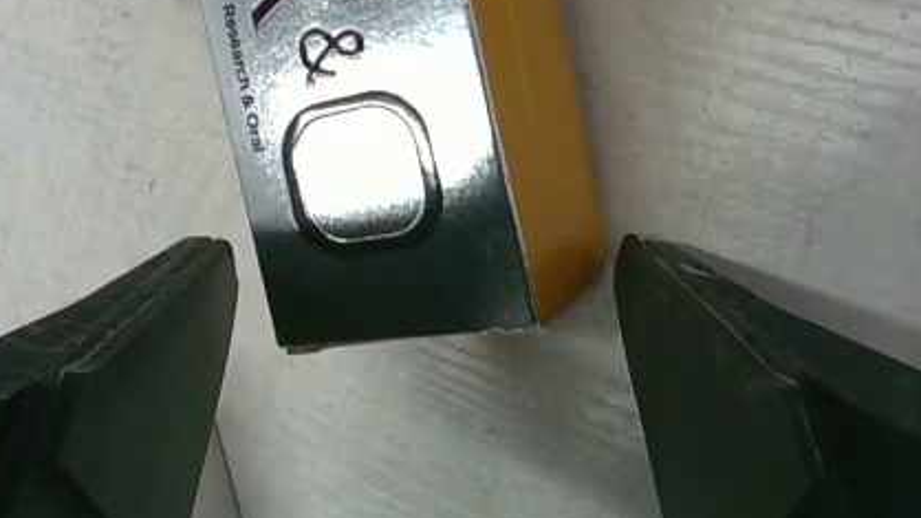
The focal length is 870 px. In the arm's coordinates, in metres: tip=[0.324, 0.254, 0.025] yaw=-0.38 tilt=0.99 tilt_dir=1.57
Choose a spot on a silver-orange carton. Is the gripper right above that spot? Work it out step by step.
Silver-orange carton: at (371, 34)
Spot straight below the gripper: (412, 249)
Offset right in the picture ≈ 0.007 m (measured in the arm's xy plane; from this camera angle, the point appears left of the landing spot)
Offset up in the picture ≈ 0.033 m
Picture right, in the arm's axes = (cos(yaw), sin(yaw)) = (cos(-0.38), sin(-0.38)) = (0.929, -0.371)
Picture up, in the arm's axes = (-sin(yaw), cos(yaw)) = (0.371, 0.929)
Move = offset right * picture right + offset up * picture up = 0.007 * (0.929, -0.371) + 0.033 * (0.371, 0.929) = (0.019, 0.028) m
Goal = tip + move = (0.324, 0.254) + (0.019, 0.028) = (0.343, 0.282) m
Length of the move = sqrt(0.019^2 + 0.028^2) = 0.034 m
Lined up (within 0.02 m)? 0.034 >= 0.02, so no
